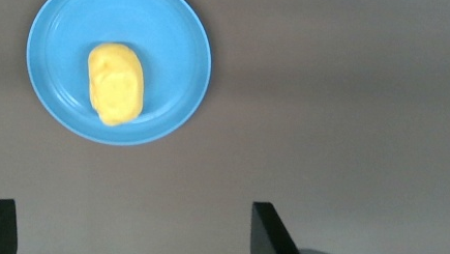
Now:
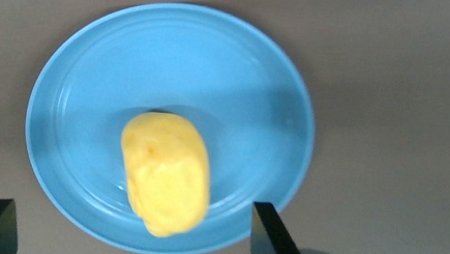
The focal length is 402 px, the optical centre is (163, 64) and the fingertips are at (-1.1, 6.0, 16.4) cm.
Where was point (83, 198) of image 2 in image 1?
[61, 101]
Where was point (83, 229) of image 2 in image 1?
[60, 122]
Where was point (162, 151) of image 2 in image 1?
[113, 65]
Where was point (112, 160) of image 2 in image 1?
[81, 77]
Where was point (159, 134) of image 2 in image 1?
[112, 54]
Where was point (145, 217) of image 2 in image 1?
[99, 108]
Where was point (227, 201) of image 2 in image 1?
[154, 112]
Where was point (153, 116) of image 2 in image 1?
[110, 44]
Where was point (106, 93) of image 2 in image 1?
[81, 30]
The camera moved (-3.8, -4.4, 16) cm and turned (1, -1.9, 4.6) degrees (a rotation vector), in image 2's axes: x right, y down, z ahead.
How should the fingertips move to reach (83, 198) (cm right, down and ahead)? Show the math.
In image 1: (61, 101)
Lens distortion: small
With the camera's turn undone = (61, 101) rotated by (-1, 1.9, -4.6) degrees = (78, 115)
Parallax in y = 115 - 198 = -83 px
Pixels from centre = 115 - 64 = 51 px
Depth = (focal length · move down - pixels from centre · move ahead) / parallax = (402 · (-4.4) - 51 · 16) / (-83) = (-1768.8 - 816) / (-83) = -2584.8 / (-83) = 31.1 cm
Right of the camera = (x - centre x) · depth / focal length = (83 - 163) · 31.1 / 402 = -6.2 cm
Down from the camera = (y - centre y) · depth / focal length = (198 - 64) · 31.1 / 402 = 10.4 cm
Offset = (right, down, depth) - fingertips = (-6.2, 10.4, 31.1) - (-1.1, 6.0, 16.4) = (-5.1, 4.4, 14.7) cm
Would the fingertips close on that exact spot? no
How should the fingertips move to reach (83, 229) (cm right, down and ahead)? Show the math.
In image 1: (60, 122)
Lens distortion: small
With the camera's turn undone = (60, 122) rotated by (-1, 1.9, -4.6) degrees = (79, 136)
Parallax in y = 136 - 229 = -93 px
Pixels from centre = 136 - 64 = 72 px
Depth = (focal length · move down - pixels from centre · move ahead) / parallax = (402 · (-4.4) - 72 · 16) / (-93) = (-1768.8 - 1152) / (-93) = -2920.8 / (-93) = 31.4 cm
Right of the camera ≈ -6.4 cm
Down from the camera ≈ 13.0 cm
Offset = (right, down, depth) - fingertips = (-6.4, 13.0, 31.4) - (-1.1, 6.0, 16.4) = (-5.3, 7.0, 15.0) cm
Would the fingertips close on that exact spot? no
